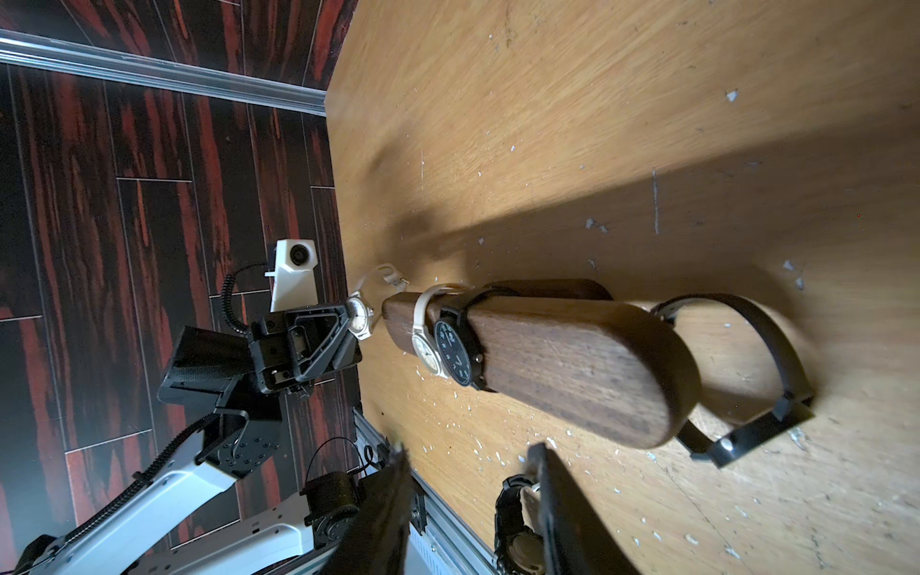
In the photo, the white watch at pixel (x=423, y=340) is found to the left of the gripper.
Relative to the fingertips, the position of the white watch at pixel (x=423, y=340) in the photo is higher.
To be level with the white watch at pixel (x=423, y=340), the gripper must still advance 11.1 cm.
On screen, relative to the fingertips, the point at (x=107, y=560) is lower.
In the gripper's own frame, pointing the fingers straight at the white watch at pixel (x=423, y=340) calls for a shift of 2.9 cm left and 3.7 cm down.
